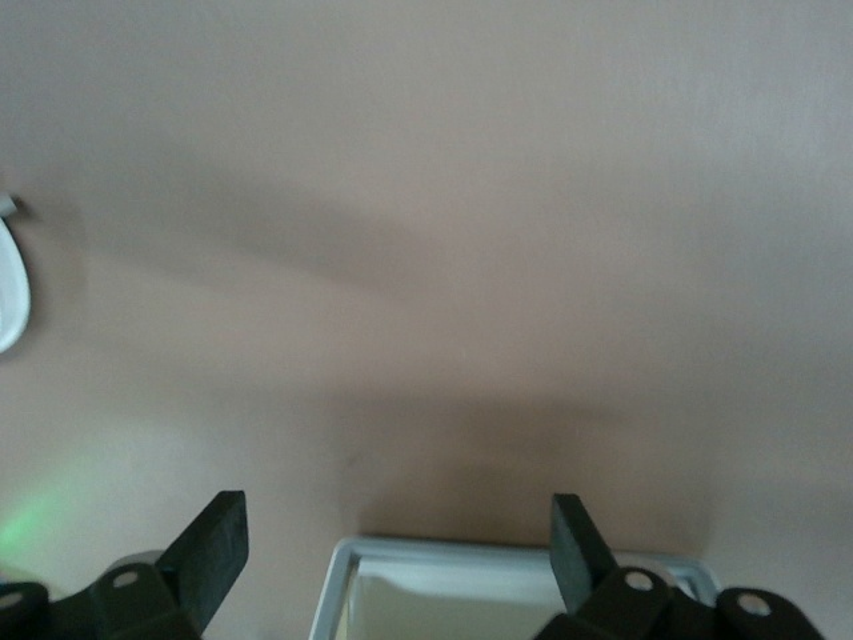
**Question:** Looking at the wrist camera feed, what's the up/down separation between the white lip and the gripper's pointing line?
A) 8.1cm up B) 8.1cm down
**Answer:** A

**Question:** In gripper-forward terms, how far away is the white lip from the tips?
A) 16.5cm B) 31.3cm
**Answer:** A

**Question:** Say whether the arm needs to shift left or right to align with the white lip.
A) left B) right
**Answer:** A

